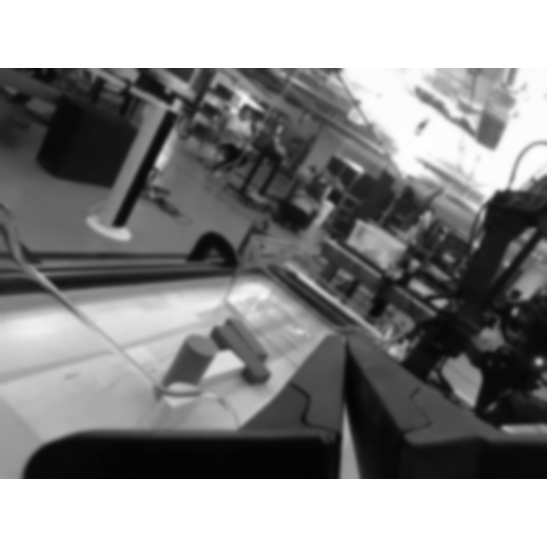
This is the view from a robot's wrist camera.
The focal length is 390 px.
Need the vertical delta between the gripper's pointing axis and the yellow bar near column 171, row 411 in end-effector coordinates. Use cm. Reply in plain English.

A correction of 14.0 cm down.

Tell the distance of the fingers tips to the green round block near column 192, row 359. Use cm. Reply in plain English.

24.3 cm from the fingertips.

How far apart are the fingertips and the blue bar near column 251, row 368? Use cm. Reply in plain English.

It's 34.9 cm.

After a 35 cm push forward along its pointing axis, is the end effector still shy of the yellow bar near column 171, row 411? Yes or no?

no

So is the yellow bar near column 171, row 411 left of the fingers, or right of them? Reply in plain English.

For the yellow bar near column 171, row 411, it's left.

